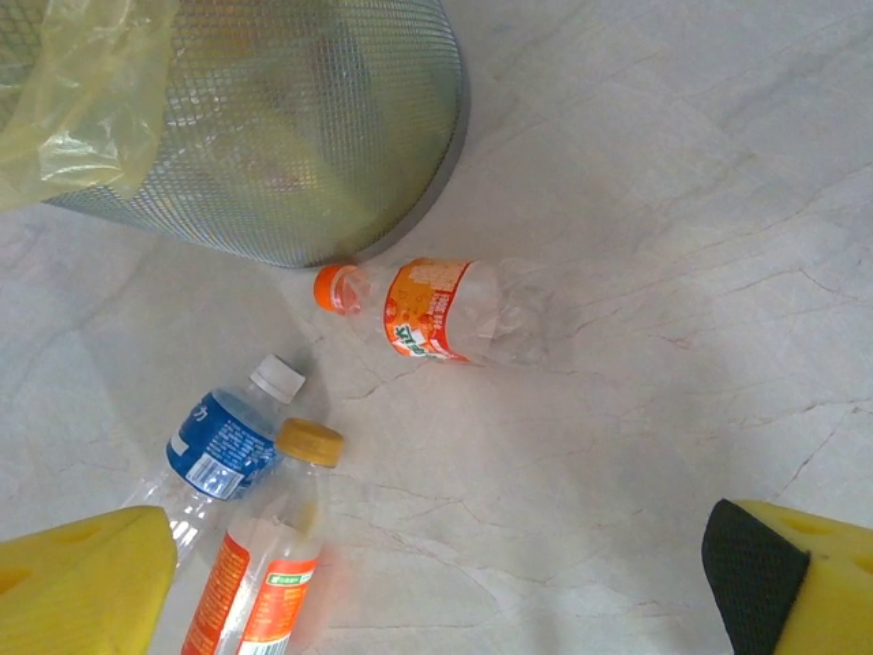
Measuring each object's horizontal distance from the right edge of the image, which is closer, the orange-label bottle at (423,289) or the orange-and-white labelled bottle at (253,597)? the orange-label bottle
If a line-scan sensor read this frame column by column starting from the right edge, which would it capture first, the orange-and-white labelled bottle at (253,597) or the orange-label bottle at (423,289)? the orange-label bottle
